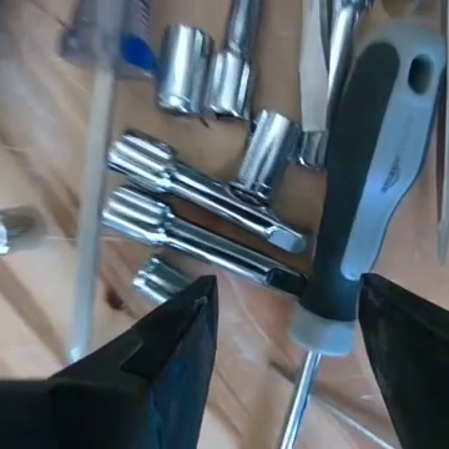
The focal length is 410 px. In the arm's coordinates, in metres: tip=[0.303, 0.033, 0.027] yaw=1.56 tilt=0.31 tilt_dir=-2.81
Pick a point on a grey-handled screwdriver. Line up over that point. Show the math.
Grey-handled screwdriver: at (357, 200)
Spot straight below the gripper: (295, 270)
Gap right in the image ≈ 0.018 m
Gap up in the image ≈ 0.023 m
Image right, in the arm's axes = (cos(yaw), sin(yaw)) = (cos(1.56), sin(1.56)) = (0.011, 1.000)
Image up, in the arm's axes = (-sin(yaw), cos(yaw)) = (-1.000, 0.011)
Move = gap right × image right + gap up × image up = 0.018 × (0.011, 1.000) + 0.023 × (-1.000, 0.011) = (-0.023, 0.018) m
New position = tip + move = (0.303, 0.033) + (-0.023, 0.018) = (0.280, 0.051) m
Length of the move = √((-0.023)² + 0.018²) = 0.029 m
Lined up already (within 0.02 m)? 0.029 ≥ 0.02, so no
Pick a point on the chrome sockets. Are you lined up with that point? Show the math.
Chrome sockets: at (185, 70)
Spot straight below the gripper: (295, 270)
Gap right in the image ≈ -0.035 m
Gap up in the image ≈ 0.065 m
Image right, in the arm's axes = (cos(yaw), sin(yaw)) = (cos(1.56), sin(1.56)) = (0.011, 1.000)
Image up, in the arm's axes = (-sin(yaw), cos(yaw)) = (-1.000, 0.011)
Move = gap right × image right + gap up × image up = -0.035 × (0.011, 1.000) + 0.065 × (-1.000, 0.011) = (-0.065, -0.034) m
New position = tip + move = (0.303, 0.033) + (-0.065, -0.034) = (0.238, -0.001) m
Length of the move = √((-0.065)² + (-0.034)²) = 0.073 m
Lined up (within 0.02 m)? 0.073 ≥ 0.02, so no
